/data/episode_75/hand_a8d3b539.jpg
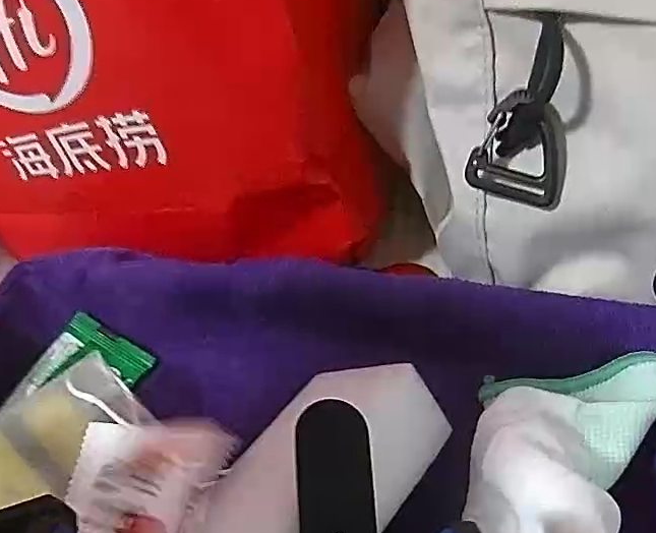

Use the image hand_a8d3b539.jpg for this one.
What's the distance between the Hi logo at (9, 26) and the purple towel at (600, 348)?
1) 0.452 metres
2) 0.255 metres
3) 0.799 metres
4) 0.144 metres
2)
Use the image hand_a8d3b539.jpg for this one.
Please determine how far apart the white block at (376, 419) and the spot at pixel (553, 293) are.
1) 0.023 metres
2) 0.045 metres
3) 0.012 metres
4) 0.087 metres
4)
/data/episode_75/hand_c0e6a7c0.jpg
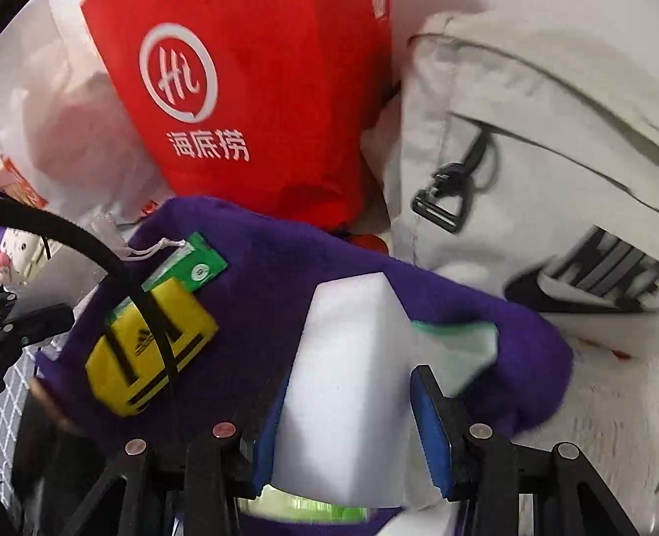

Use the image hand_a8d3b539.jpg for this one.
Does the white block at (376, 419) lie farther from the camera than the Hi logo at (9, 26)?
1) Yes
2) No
2)
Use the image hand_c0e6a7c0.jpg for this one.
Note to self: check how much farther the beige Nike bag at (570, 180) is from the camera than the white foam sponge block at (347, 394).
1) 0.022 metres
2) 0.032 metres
2)
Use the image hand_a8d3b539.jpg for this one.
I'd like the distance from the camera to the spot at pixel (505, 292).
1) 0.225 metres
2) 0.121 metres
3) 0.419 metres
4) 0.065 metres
1)
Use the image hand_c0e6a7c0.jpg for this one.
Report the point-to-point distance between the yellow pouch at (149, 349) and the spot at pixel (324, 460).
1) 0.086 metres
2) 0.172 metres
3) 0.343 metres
2)
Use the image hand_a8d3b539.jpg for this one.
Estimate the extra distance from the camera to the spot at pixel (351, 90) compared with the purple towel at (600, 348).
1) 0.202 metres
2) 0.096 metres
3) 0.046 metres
3)
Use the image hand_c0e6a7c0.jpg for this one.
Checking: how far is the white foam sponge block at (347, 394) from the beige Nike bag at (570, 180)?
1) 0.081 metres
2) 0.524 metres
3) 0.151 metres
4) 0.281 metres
3)
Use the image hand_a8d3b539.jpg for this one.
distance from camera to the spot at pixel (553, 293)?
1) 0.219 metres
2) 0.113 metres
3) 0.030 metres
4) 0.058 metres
1)
